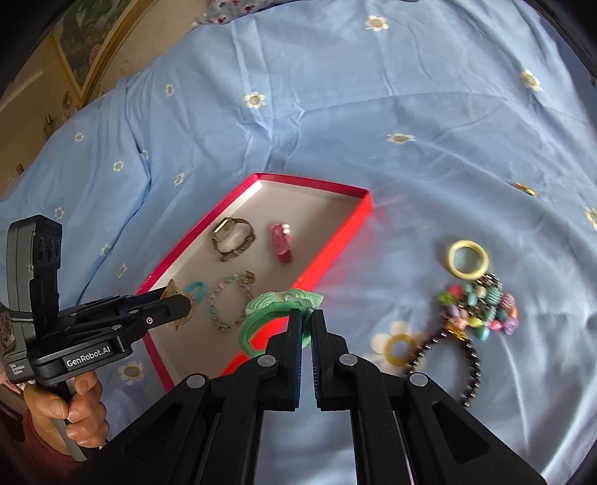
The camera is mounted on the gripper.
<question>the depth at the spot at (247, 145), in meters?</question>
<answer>0.465 meters</answer>
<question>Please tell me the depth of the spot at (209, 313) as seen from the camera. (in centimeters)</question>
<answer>23.4 centimeters</answer>
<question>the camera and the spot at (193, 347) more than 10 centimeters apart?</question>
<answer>yep</answer>
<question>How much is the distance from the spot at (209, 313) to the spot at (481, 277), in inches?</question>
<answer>10.7 inches</answer>
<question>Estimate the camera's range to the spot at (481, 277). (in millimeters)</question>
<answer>148 millimeters</answer>
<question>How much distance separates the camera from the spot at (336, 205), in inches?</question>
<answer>10.7 inches</answer>
